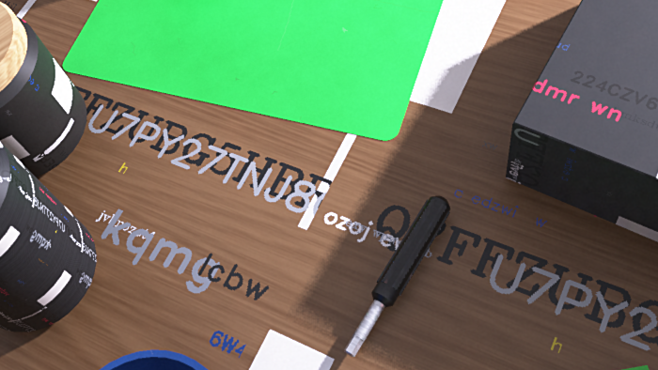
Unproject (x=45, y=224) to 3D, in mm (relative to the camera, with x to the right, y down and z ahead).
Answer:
(-151, 21, 400)

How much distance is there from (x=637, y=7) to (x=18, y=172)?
1.123 feet

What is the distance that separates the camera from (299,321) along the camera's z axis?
0.431m

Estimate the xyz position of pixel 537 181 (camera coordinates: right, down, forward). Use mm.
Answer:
(119, -2, 439)

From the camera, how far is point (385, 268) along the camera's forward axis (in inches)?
16.88

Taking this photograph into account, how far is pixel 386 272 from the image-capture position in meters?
0.423

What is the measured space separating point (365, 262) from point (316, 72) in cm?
14.1

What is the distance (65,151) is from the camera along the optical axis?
495 mm

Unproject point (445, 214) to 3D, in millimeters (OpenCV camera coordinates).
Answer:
(66, 17, 439)

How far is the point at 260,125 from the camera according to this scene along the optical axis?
0.497 metres

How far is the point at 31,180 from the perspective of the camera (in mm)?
395

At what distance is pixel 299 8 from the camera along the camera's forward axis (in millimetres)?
538

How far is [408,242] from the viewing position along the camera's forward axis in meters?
0.429

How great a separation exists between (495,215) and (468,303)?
0.184 feet

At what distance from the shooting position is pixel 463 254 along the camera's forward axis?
43.7 centimetres
